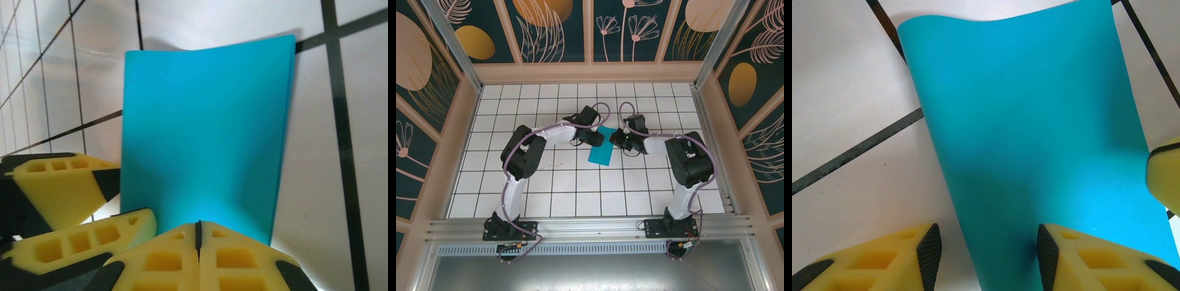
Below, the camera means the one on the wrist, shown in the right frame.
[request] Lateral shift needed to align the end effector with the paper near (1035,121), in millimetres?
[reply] 19 millimetres to the right to line up with the paper near (1035,121).
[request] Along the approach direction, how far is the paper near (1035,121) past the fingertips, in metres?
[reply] 0.024 metres more.
